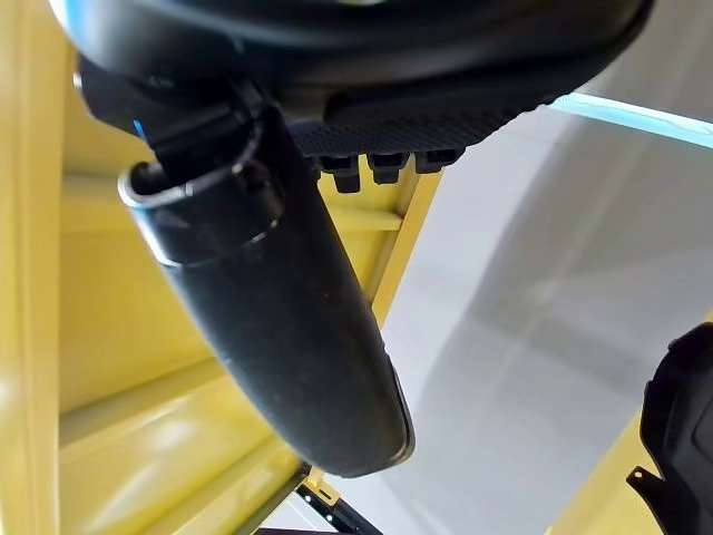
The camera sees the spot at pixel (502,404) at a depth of 75 cm.
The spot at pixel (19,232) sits 14 cm from the camera.
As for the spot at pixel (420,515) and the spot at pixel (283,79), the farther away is the spot at pixel (420,515).
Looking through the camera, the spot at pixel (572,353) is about 68 cm away.
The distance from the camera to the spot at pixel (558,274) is 67 cm.
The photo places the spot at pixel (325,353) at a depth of 7 cm.
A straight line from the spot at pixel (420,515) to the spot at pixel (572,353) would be 57 cm long.
